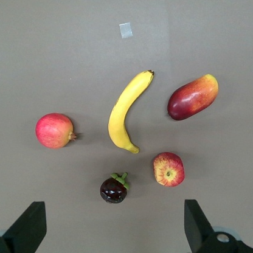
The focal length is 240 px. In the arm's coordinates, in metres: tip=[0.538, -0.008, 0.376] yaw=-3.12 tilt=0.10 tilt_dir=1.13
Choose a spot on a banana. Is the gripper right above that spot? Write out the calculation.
Banana: at (125, 111)
Where the gripper would land: (134, 114)
Gap right in the picture ≈ -0.020 m
Gap up in the picture ≈ 0.010 m
Picture right, in the arm's axes = (cos(yaw), sin(yaw)) = (cos(-3.12), sin(-3.12)) = (-1.000, -0.022)
Picture up, in the arm's axes = (-sin(yaw), cos(yaw)) = (0.022, -1.000)
Move = gap right * picture right + gap up * picture up = -0.020 * (-1.000, -0.022) + 0.010 * (0.022, -1.000) = (0.020, -0.010) m
Goal = tip + move = (0.538, -0.008) + (0.020, -0.010) = (0.558, -0.018) m
Length of the move = sqrt(0.020^2 + (-0.010)^2) = 0.022 m
Lined up (within 0.02 m)? 0.022 >= 0.02, so no
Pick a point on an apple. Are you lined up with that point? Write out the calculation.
Apple: at (169, 170)
Where the gripper would land: (134, 114)
Gap right in the picture ≈ 0.074 m
Gap up in the picture ≈ -0.110 m
Picture right, in the arm's axes = (cos(yaw), sin(yaw)) = (cos(-3.12), sin(-3.12)) = (-1.000, -0.022)
Picture up, in the arm's axes = (-sin(yaw), cos(yaw)) = (0.022, -1.000)
Move = gap right * picture right + gap up * picture up = 0.074 * (-1.000, -0.022) + (-0.110) * (0.022, -1.000) = (-0.076, 0.108) m
Goal = tip + move = (0.538, -0.008) + (-0.076, 0.108) = (0.462, 0.100) m
Length of the move = sqrt((-0.076)^2 + 0.108^2) = 0.132 m
Lined up (within 0.02 m)? 0.132 >= 0.02, so no
